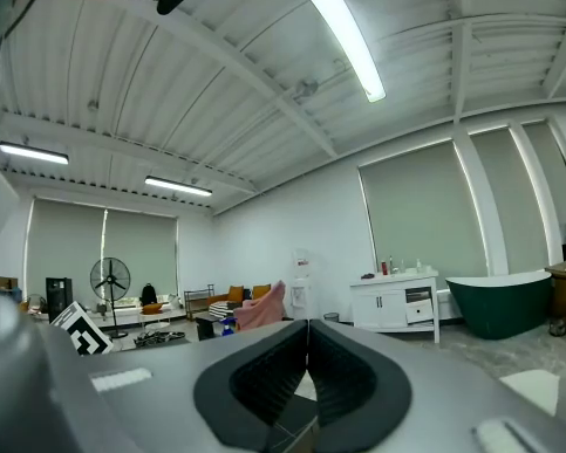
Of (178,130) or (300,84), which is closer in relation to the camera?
(300,84)

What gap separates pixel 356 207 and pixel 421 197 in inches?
37.74

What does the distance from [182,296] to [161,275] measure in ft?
2.321

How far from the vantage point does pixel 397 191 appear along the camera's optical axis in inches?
87.39

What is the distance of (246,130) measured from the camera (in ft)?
7.371

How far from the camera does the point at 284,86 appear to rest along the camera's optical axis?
1610 millimetres

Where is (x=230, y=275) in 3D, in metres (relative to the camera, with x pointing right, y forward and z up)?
(-1.317, 4.275, -1.200)

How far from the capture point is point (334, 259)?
104.94 inches

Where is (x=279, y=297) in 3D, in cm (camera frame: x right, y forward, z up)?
(-6.1, 224.8, -94.1)

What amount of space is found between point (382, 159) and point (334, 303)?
2.391 m

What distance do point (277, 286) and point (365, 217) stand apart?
1.617m

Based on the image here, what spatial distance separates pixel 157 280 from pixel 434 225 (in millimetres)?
5466

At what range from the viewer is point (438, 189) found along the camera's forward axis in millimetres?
1856

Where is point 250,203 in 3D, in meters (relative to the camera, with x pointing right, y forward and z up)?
(-0.762, 4.123, 0.543)

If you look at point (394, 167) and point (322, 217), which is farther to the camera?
point (322, 217)

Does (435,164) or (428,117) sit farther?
(435,164)

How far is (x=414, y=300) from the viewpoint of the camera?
147.7cm

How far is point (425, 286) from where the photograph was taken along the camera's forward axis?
4.591 ft

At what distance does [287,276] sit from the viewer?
3173 mm

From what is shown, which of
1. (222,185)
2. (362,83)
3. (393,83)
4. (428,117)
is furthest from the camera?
(222,185)

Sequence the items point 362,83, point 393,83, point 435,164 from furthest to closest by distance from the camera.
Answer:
point 435,164 > point 393,83 > point 362,83

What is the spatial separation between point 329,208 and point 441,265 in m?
1.858

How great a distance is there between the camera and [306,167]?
9.777ft
